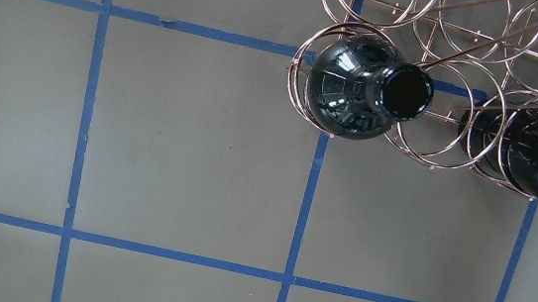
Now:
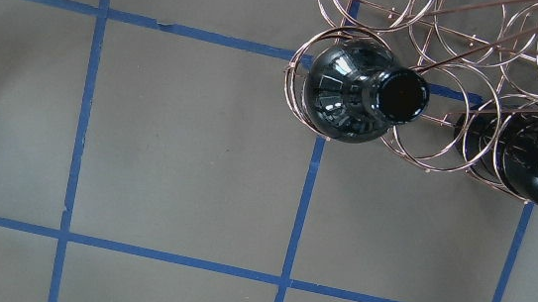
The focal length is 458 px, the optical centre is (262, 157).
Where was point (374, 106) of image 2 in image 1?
[377, 102]
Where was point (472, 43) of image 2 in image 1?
[476, 38]
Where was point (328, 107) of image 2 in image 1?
[331, 103]
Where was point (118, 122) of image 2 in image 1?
[121, 119]
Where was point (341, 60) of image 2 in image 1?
[344, 56]
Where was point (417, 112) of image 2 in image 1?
[421, 108]
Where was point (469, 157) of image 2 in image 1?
[473, 154]
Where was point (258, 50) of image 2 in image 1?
[261, 46]
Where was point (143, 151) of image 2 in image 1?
[146, 149]
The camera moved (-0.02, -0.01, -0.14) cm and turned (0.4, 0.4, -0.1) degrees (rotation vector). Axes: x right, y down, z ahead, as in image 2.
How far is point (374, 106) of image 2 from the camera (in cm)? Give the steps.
Same point in image 1: (377, 102)
Lens distortion: small
Without the rotation = (377, 102) rotated by (-0.4, -0.4, 0.1) degrees = (374, 106)
Shift in x = 374 - 374 = 0 px, too small to triangulate
Depth by eye ≈ 22.2 cm
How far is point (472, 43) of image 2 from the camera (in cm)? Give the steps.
Same point in image 1: (476, 38)
Lens distortion: small
Without the rotation = (476, 38) rotated by (-0.4, -0.4, 0.1) degrees = (472, 42)
Shift in y = 42 - 43 = -1 px, too small to triangulate
Depth by eye ≈ 46.1 cm
